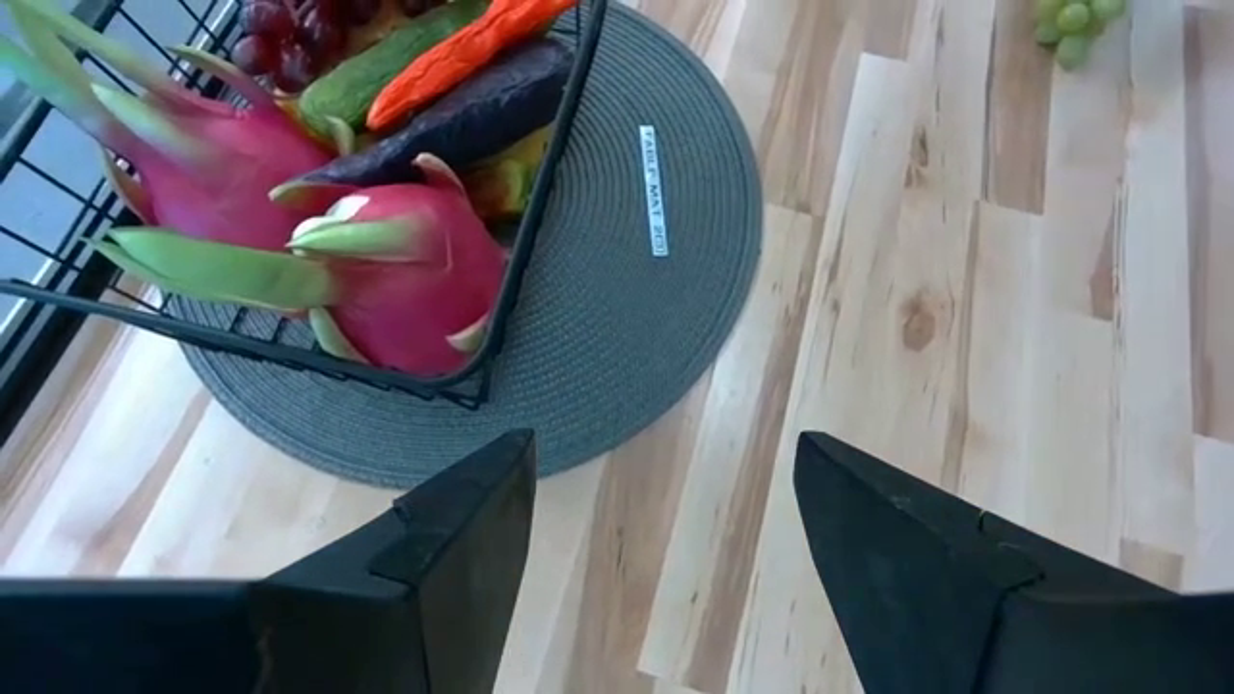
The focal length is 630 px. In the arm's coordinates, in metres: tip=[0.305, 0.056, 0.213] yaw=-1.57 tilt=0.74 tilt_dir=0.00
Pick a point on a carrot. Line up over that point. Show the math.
Carrot: pixel (465, 56)
Spot straight below the gripper: (644, 558)
Gap right in the image ≈ -0.087 m
Gap up in the image ≈ 0.227 m
Image right, in the arm's axes = (cos(yaw), sin(yaw)) = (cos(-1.57), sin(-1.57)) = (0.001, -1.000)
Image up, in the arm's axes = (-sin(yaw), cos(yaw)) = (1.000, 0.001)
Move = gap right × image right + gap up × image up = -0.087 × (0.001, -1.000) + 0.227 × (1.000, 0.001) = (0.227, 0.087) m
New position = tip + move = (0.305, 0.056) + (0.227, 0.087) = (0.532, 0.143) m
Length of the move = √(0.227² + 0.087²) = 0.243 m
Lined up before the move (within 0.02 m)? 0.243 ≥ 0.02, so no
